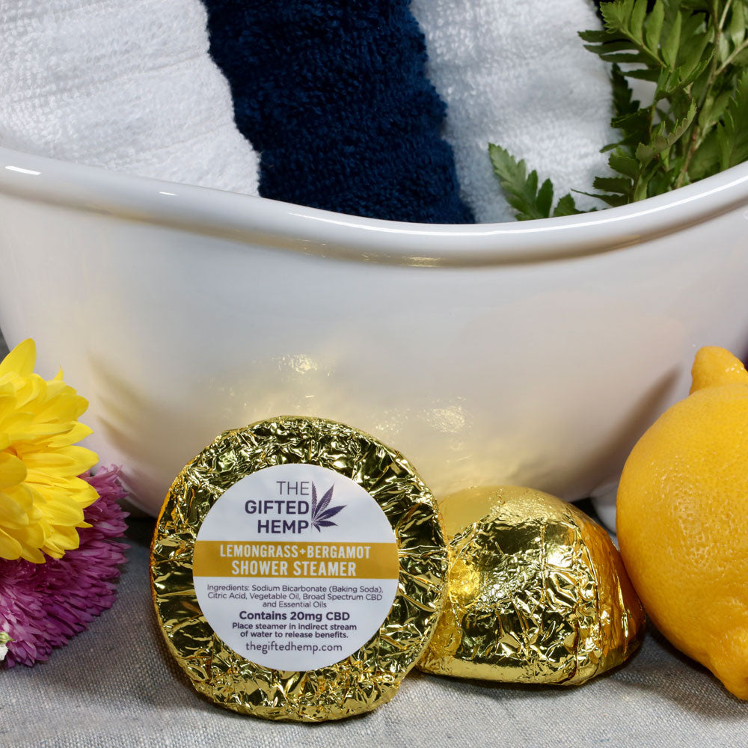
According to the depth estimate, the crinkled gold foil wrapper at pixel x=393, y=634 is 273 mm from the camera.
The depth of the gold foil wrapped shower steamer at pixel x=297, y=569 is 276 mm.
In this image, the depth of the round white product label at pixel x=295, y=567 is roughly 276 mm.
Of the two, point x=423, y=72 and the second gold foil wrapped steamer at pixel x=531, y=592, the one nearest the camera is the second gold foil wrapped steamer at pixel x=531, y=592.
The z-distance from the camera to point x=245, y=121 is 321 mm.
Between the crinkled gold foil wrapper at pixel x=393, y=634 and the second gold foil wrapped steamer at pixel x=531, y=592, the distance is 36 mm.
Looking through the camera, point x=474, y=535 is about 288 mm away.
